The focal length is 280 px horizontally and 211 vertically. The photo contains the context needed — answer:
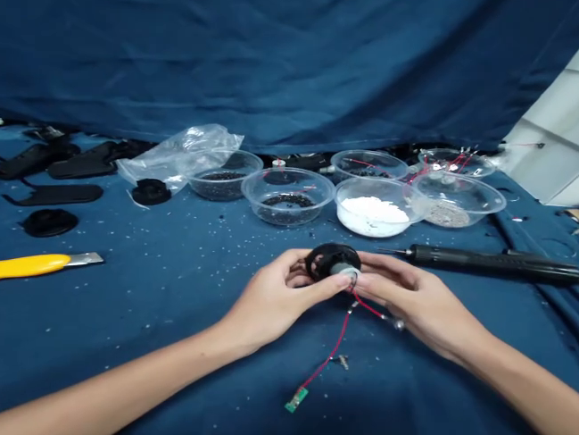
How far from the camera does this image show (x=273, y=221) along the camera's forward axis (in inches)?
17.01

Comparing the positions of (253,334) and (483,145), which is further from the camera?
(483,145)

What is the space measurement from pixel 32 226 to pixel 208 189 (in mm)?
240

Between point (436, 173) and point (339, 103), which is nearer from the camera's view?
point (339, 103)

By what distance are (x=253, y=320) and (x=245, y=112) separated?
475mm

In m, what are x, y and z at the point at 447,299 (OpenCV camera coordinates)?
(0.134, 0.092, 0.234)

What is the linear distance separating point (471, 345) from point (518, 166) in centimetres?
59.4

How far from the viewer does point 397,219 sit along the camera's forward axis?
42.8 cm

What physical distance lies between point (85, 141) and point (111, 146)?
0.185 m

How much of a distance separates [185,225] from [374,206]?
11.71 inches

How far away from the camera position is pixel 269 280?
247mm

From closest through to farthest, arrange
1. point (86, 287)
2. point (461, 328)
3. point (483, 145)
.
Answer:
point (461, 328) < point (86, 287) < point (483, 145)

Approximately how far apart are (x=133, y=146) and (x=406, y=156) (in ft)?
1.969

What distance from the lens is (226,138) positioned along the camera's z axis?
0.540m

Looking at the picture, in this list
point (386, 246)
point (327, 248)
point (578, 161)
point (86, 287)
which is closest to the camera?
point (327, 248)

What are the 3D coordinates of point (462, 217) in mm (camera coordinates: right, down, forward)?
(288, -1, 459)

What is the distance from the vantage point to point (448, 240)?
42.1 centimetres

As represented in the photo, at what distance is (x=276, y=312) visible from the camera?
227mm

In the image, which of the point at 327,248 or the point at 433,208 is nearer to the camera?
the point at 327,248

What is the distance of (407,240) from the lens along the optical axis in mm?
413

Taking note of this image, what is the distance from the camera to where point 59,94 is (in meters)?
0.532

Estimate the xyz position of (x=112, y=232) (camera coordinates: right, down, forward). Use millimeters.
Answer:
(-247, 27, 401)

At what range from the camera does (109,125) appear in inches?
22.52
